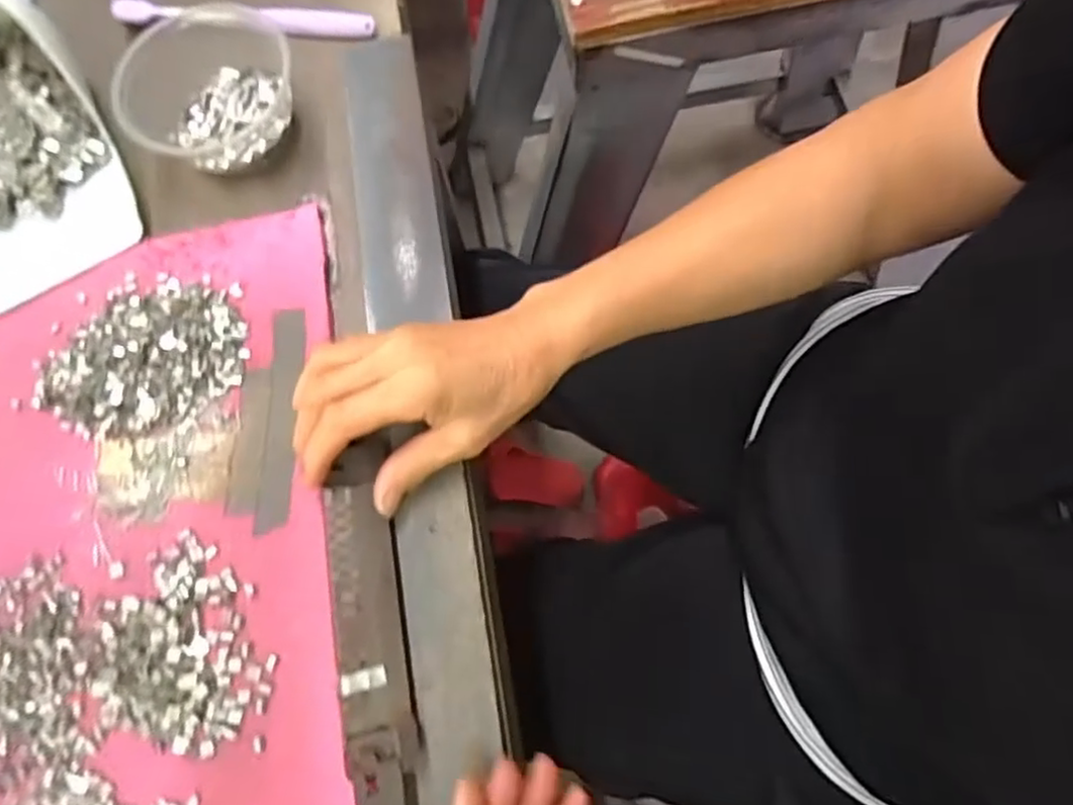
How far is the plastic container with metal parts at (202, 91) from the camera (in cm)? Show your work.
Edges: (109, 91), (293, 91)
Physical size ~ 11.7 cm
Size in the image = 293 - 109 = 184 px
Focal length ~ 680 px
Distance = focal length * physical size / size in the image = 680 * 11.7 / 184 = 43.2 cm
